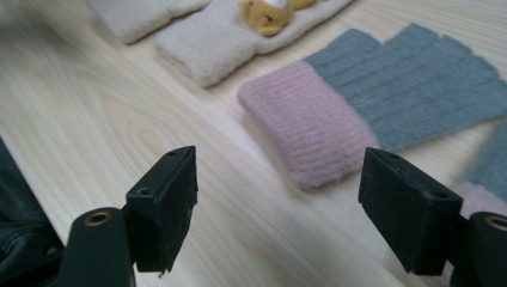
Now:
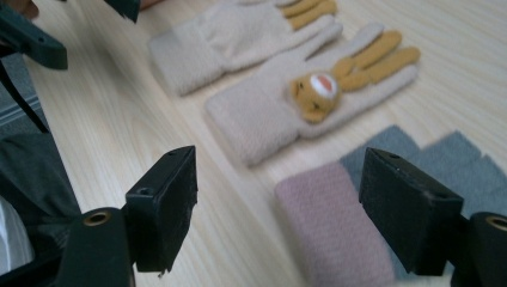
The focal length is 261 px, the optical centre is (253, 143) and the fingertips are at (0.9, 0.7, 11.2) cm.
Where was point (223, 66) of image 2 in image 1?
[169, 8]
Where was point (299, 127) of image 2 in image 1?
[255, 40]
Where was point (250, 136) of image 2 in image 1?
[204, 53]
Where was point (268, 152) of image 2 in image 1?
[226, 69]
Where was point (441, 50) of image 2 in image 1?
out of view
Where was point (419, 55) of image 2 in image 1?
out of view
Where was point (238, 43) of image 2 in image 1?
out of view
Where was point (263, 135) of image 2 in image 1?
[218, 50]
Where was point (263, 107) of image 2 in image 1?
[215, 30]
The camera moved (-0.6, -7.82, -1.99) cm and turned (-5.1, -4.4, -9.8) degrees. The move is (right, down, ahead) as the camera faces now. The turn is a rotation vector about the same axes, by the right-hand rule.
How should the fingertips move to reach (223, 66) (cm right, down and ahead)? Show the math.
Same point in image 1: (169, 8)
Lens distortion: small
With the camera's turn undone = (169, 8) rotated by (5.1, 4.4, 9.8) degrees = (213, -31)
Shift in y = -31 - 66 = -97 px
Pixels from centre = -31 - 143 = -174 px
Depth = (focal length · move down - pixels from centre · move ahead) / shift = (261 · (-7.82) - (-174) · (-1.99)) / (-97) = (-2041.02 - 346.26) / (-97) = -2387.28 / (-97) = 24.6 cm
Right of the camera = (x - centre x) · depth / focal length = (223 - 253) · 24.6 / 261 = -2.8 cm
Down from the camera = (y - centre y) · depth / focal length = (66 - 143) · 24.6 / 261 = -7.3 cm
From the fingertips = (right, down, depth) - fingertips = (-2.8, -7.3, 24.6) - (0.9, 0.7, 11.2) = (-3.7, -8.0, 13.4) cm
Between the fingers? no
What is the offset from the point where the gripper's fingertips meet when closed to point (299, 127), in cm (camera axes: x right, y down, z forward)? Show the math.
Same point in image 1: (255, 40)
Lens distortion: small
With the camera's turn undone = (255, 40) rotated by (5.1, 4.4, 9.8) degrees = (296, 15)
Shift in y = 15 - 127 = -112 px
Pixels from centre = 15 - 143 = -128 px
Depth = (focal length · move down - pixels from centre · move ahead) / shift = (261 · (-7.82) - (-128) · (-1.99)) / (-112) = (-2041.02 - 254.72) / (-112) = -2295.74 / (-112) = 20.5 cm
Right of the camera = (x - centre x) · depth / focal length = (299 - 253) · 20.5 / 261 = 3.6 cm
Down from the camera = (y - centre y) · depth / focal length = (127 - 143) · 20.5 / 261 = -1.3 cm
From the fingertips = (right, down, depth) - fingertips = (3.6, -1.3, 20.5) - (0.9, 0.7, 11.2) = (2.7, -2.0, 9.3) cm
Between the fingers? no
